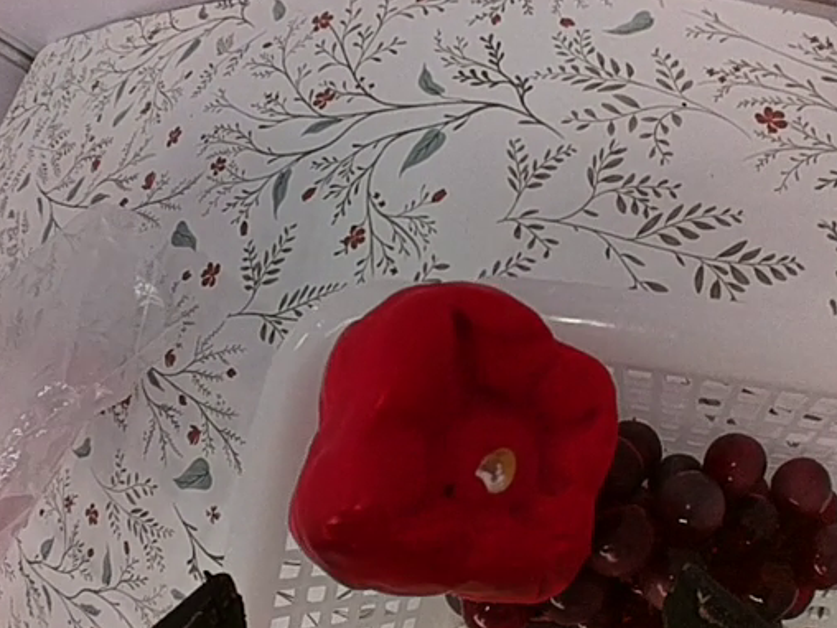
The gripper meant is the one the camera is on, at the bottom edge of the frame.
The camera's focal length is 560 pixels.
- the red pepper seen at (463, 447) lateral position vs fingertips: right by 0.2cm
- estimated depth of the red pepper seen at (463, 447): 10.1cm
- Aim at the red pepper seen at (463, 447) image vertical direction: up
